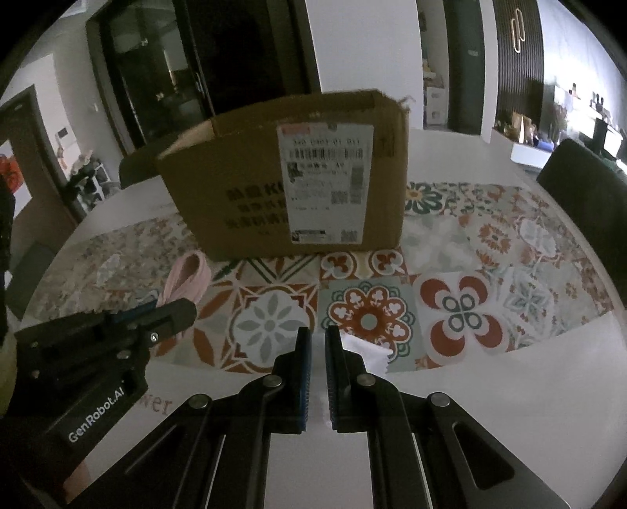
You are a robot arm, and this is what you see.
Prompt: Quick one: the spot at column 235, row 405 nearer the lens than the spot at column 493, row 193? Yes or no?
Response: Yes.

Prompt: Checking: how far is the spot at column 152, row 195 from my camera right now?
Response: 52 cm, roughly.

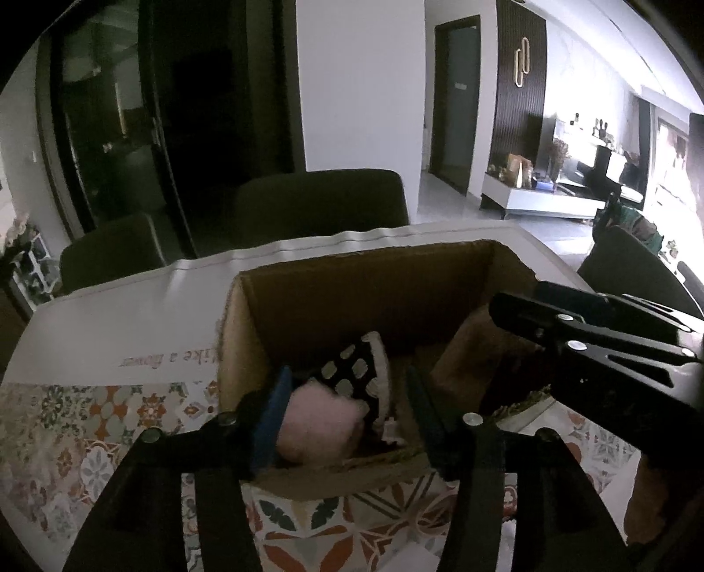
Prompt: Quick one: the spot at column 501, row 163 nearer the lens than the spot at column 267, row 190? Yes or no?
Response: No.

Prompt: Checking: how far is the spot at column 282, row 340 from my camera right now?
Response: 25 cm, roughly.

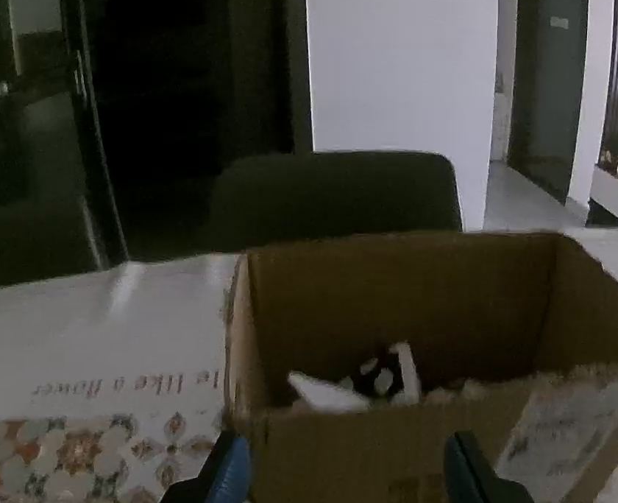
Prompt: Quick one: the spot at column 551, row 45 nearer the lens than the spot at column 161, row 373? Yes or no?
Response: No.

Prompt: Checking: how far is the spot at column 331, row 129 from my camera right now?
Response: 138 cm, roughly.

